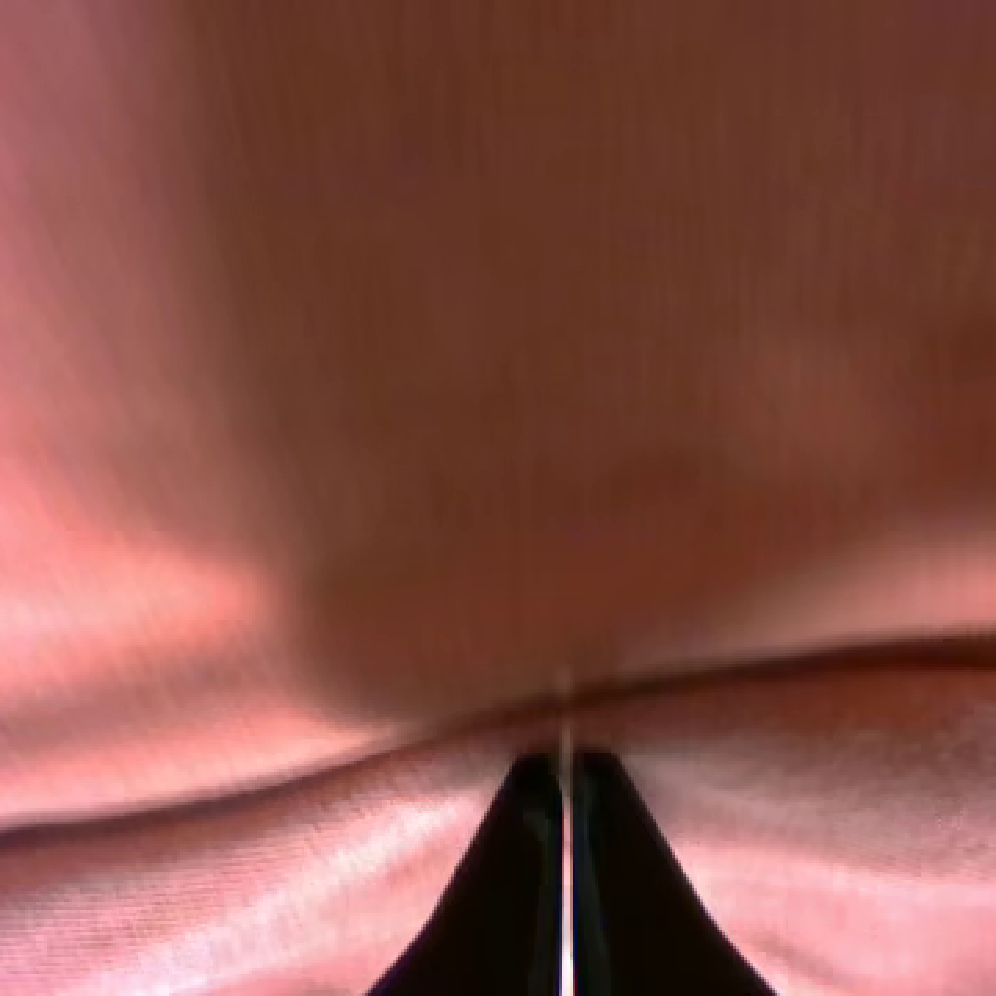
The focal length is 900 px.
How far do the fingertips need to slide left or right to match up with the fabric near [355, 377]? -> left 1.8 centimeters
